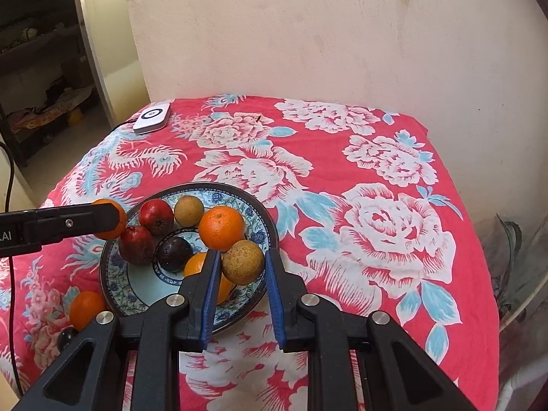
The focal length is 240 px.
**For the blue-patterned plate seen at (130, 287) to come early in a sideways sweep across the picture, which side should the sweep start on, left or right?**
left

**To move the view from the wrinkled red fruit seen at (155, 216) over to the brown fruit seen at (242, 261), should the frame pan right or left?**
right

**If a robot used the wrinkled red fruit seen at (155, 216)'s position as its estimate of where the brown fruit seen at (242, 261) is, which way would that estimate be off in the image, right or left?**
left

**Flicking between left and right images of a stereo camera here, which would appear to jump more: the wrinkled red fruit seen at (155, 216) or the brown fruit seen at (242, 261)?**
the brown fruit

**Which vertical line of a 3x3 composition grid lies farther from the blue-patterned plate seen at (130, 287): left or right?**
right

